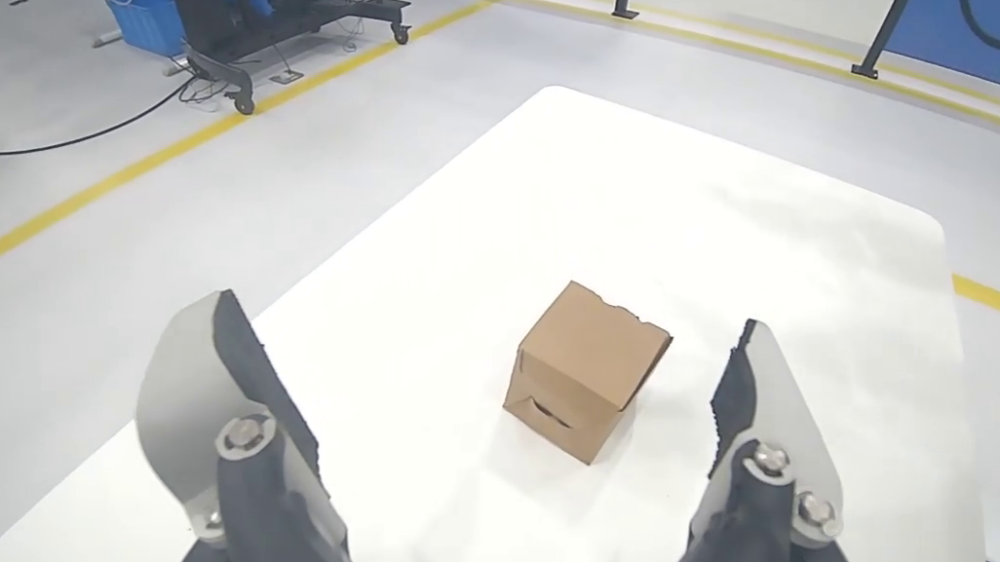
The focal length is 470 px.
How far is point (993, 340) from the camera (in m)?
1.240
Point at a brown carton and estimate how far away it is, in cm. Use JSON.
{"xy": [590, 355], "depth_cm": 30.4}
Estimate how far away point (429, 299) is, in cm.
43.6
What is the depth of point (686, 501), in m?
0.331
